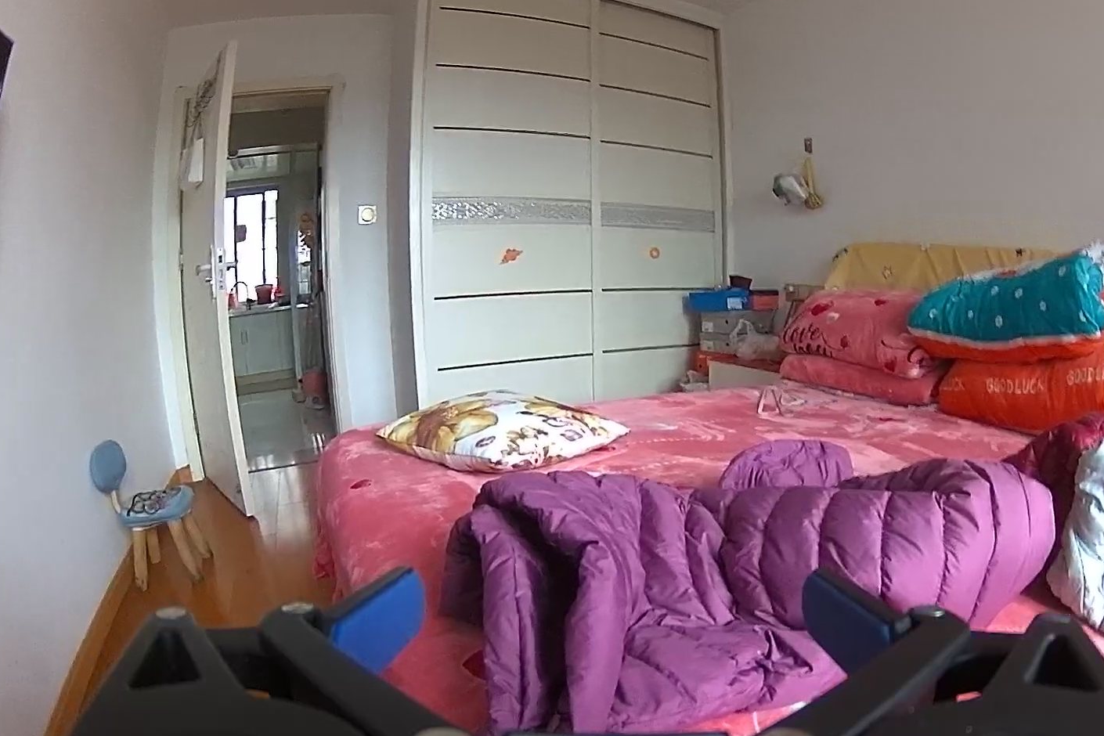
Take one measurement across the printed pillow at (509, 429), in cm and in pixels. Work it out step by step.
True size: about 41.8 cm
Edges: (392, 445), (601, 417)
Size in the image = sqrt((601 - 392)^2 + (445 - 417)^2) = 211 px
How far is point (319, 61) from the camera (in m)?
1.994
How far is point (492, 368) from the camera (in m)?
2.412
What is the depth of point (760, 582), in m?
0.495
